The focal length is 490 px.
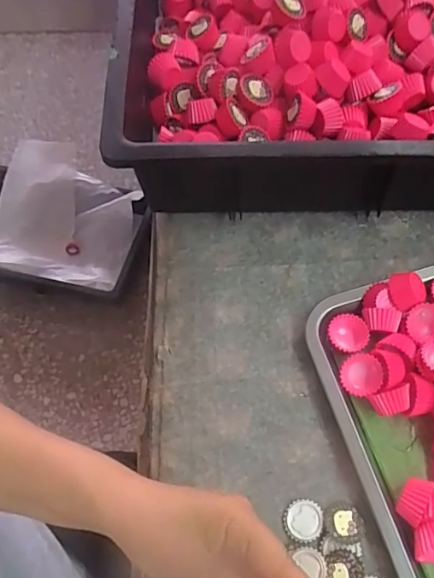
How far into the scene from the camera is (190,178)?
1.347 feet

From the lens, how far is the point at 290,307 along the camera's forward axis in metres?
0.416

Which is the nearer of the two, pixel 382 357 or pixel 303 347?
pixel 382 357

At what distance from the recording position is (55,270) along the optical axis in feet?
4.231

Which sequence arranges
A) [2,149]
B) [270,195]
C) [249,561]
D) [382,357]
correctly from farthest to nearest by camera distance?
[2,149] > [270,195] > [382,357] > [249,561]

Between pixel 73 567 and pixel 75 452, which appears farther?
pixel 73 567

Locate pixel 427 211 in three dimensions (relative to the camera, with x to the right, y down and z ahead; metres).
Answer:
(0.202, -0.074, 0.449)

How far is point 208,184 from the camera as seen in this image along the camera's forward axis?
0.420 metres

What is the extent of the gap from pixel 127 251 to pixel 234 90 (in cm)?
83.4

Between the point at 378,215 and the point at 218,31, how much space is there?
0.245 meters

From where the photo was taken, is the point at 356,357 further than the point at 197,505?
Yes

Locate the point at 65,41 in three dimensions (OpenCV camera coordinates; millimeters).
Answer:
(-502, -837, 1818)

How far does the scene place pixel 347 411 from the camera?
0.355m

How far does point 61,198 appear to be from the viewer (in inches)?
52.99

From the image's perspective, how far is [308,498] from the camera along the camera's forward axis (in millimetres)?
338

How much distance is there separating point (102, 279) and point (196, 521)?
103.4cm

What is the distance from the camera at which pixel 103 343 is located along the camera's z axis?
1.222 m

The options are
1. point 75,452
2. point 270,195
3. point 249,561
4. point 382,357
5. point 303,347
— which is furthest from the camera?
point 270,195

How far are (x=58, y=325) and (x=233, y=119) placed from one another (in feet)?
3.021

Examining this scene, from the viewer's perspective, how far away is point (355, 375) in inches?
14.73

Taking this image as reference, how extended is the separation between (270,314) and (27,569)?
268 millimetres

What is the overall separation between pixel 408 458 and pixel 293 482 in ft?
0.297

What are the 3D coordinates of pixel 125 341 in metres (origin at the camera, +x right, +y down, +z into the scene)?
(-0.216, 0.130, 1.214)
